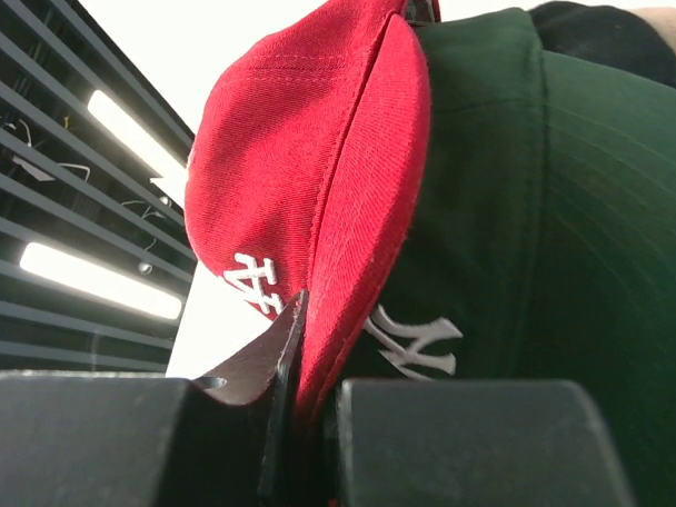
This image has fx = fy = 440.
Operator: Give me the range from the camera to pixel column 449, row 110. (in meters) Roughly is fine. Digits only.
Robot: 0.14
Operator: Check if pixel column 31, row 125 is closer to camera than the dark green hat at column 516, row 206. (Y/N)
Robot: N.
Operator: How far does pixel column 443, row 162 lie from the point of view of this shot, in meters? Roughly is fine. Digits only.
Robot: 0.14
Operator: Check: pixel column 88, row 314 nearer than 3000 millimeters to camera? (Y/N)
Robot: Y.
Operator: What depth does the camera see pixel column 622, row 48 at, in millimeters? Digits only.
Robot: 139
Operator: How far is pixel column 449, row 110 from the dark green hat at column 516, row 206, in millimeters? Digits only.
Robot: 41
